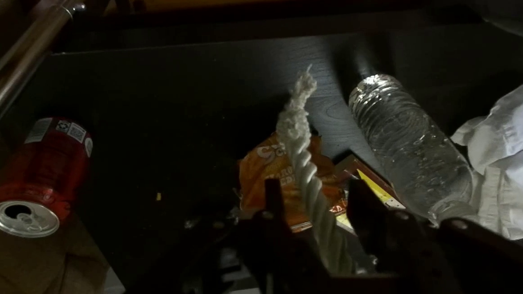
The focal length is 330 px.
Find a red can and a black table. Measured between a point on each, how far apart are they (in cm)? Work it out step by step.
Red can: at (45, 167), depth ≈ 30.7 cm
Black table: at (157, 103), depth ≈ 37.0 cm
Offset in the image plane ≈ 11.1 cm
Depth offset = 37.0 - 30.7 = 6.3 cm
Distance = √(offset in the image plane² + depth offset²) = √(11.1² + 6.3²) = 12.8 cm
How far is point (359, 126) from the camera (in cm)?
37.0
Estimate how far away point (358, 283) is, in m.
0.09
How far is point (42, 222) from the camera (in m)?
0.30
